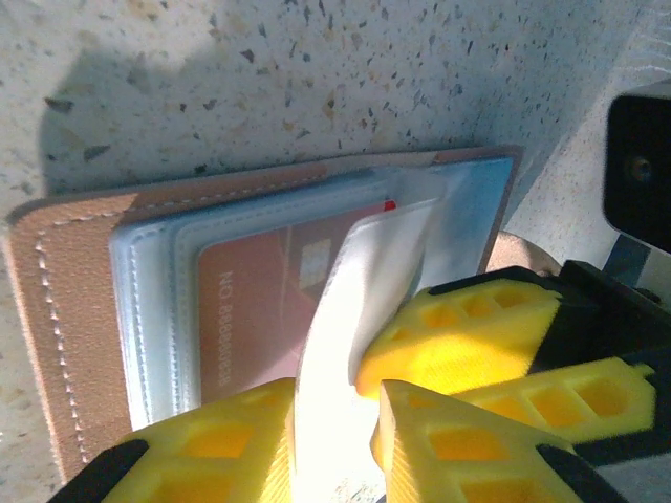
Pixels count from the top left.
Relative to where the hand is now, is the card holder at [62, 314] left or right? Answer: left
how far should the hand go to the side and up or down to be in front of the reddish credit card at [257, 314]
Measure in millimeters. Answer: 20 to the left; 17 up
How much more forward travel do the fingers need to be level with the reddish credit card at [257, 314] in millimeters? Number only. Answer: 10
